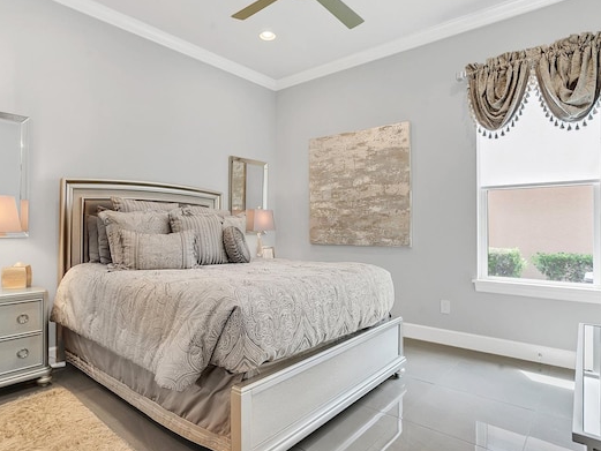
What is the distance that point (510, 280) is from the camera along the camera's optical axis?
3.37m

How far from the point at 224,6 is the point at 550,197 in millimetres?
3308

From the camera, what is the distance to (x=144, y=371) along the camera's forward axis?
6.83ft

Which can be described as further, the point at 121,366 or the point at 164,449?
the point at 121,366

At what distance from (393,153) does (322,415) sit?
2.80m

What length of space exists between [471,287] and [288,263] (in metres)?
1.77

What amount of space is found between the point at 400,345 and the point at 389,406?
23.9 inches

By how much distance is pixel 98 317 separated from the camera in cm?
230

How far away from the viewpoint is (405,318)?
3.93m

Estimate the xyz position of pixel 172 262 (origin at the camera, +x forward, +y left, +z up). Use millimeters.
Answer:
(2696, 940, -270)

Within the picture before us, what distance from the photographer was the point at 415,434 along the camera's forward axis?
2053 mm

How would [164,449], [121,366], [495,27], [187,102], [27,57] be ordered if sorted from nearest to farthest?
[164,449], [121,366], [27,57], [495,27], [187,102]

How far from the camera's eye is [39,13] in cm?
293

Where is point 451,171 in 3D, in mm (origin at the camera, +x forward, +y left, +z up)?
(3649, -1471, 529)

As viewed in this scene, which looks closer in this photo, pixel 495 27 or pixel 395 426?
pixel 395 426

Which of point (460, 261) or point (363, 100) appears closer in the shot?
point (460, 261)

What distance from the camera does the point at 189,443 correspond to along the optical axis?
1916mm

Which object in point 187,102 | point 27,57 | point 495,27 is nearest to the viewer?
point 27,57

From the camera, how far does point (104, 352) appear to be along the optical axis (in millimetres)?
2442

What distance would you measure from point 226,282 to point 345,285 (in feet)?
2.53

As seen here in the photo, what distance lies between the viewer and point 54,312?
2795 millimetres

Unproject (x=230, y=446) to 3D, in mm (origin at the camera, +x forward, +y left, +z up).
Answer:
(1641, 313, -982)

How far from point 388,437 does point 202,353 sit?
3.77 ft
